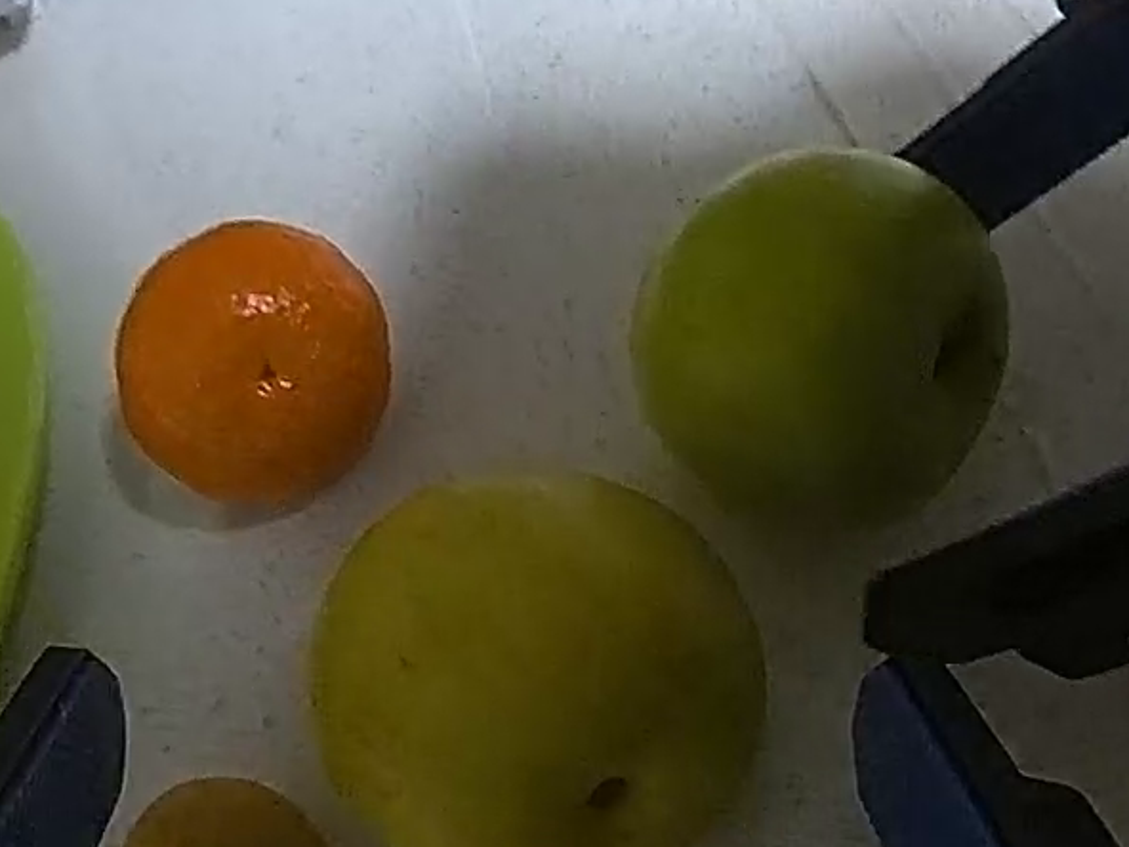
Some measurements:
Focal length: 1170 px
Suppose the orange at pixel (252, 365) and the green fruit at pixel (538, 666) swapped positions. From the camera's view, which side of the orange at pixel (252, 365) would the green fruit at pixel (538, 666) sit on, right or left?
=> Left.
If y grows downward from the top of the photo, does the orange at pixel (252, 365) have a bigger y than the green fruit at pixel (538, 666)?
=> No.
With y growing downward, would a filter keeping objects whose y is smaller than the y of the orange at pixel (252, 365) keep the green fruit at pixel (538, 666)?
=> No.
If the robot was trying to centre the orange at pixel (252, 365), did its aim overshoot to the right?
=> Yes.
